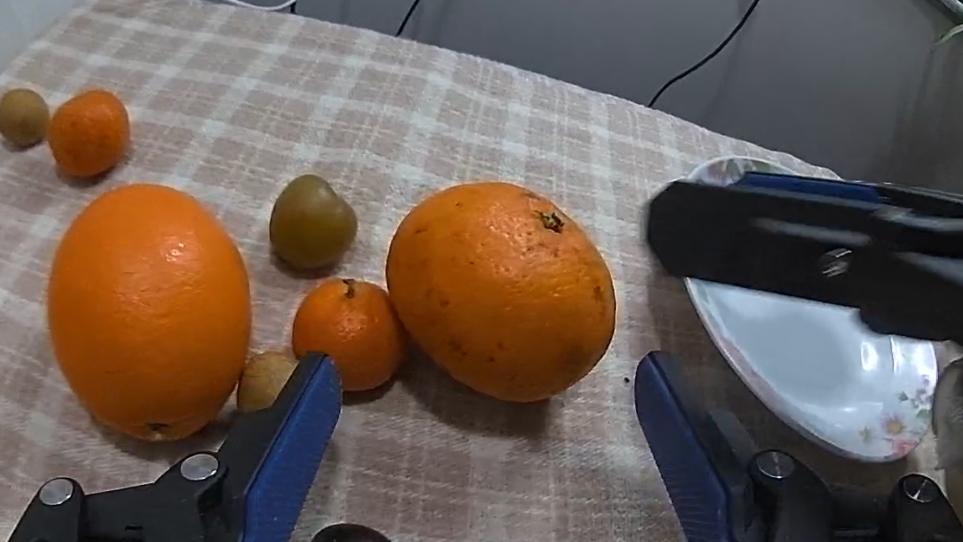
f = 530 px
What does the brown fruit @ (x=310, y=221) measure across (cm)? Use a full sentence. A gripper closing on the brown fruit @ (x=310, y=221) needs an opening of about 3.1 cm.
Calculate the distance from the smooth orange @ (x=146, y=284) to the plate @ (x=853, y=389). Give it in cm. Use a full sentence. The segment joining the smooth orange @ (x=146, y=284) and the plate @ (x=853, y=389) has a length of 28.8 cm.
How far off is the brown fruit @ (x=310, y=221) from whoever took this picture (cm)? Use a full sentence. Along the camera's viewing axis, the brown fruit @ (x=310, y=221) is 17.7 cm out.
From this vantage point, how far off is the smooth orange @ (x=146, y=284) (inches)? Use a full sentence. Along the camera's viewing axis, the smooth orange @ (x=146, y=284) is 4.3 in out.
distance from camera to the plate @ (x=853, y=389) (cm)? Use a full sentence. Relative to the camera, the plate @ (x=853, y=389) sits at a depth of 20.8 cm.
